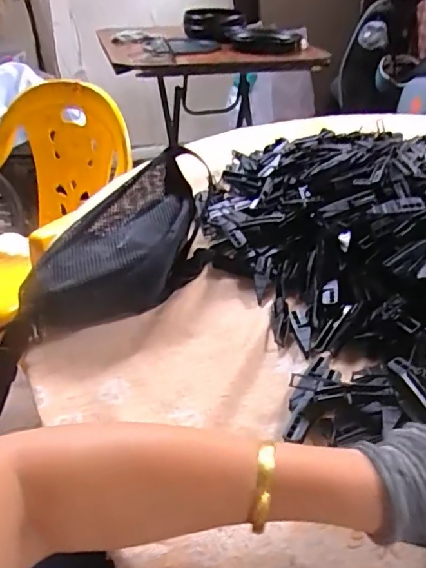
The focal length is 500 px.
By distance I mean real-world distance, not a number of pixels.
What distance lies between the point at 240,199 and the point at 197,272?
17.6cm

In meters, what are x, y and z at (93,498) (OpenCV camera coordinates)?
(-0.064, 0.116, 0.268)

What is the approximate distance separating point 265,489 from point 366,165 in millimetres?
469

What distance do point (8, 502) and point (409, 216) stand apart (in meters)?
0.436

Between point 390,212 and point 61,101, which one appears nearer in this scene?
point 390,212

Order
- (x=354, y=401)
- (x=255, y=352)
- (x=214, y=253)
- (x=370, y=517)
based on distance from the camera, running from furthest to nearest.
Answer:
(x=214, y=253), (x=255, y=352), (x=354, y=401), (x=370, y=517)

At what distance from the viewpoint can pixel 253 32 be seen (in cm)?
222.4

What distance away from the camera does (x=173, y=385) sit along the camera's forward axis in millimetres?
452

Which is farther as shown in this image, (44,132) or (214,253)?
(44,132)

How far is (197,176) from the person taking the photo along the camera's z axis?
0.805 metres

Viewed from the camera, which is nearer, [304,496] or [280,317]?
[304,496]

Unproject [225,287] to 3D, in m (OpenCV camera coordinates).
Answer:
(0.016, 0.006, 0.582)

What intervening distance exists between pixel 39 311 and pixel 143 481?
0.869ft

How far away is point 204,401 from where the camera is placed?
16.97 inches

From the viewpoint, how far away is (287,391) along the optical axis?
0.443m

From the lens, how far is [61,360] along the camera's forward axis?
19.13 inches

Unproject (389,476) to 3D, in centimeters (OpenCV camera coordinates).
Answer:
(10.1, 11.0, 26.9)

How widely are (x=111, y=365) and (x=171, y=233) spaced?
16.1cm

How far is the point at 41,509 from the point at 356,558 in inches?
8.05

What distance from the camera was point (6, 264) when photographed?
4.683ft

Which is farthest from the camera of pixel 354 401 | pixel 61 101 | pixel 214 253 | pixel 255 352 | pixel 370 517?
pixel 61 101

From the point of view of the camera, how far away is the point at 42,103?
1.411m

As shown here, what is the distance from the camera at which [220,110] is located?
243.4cm
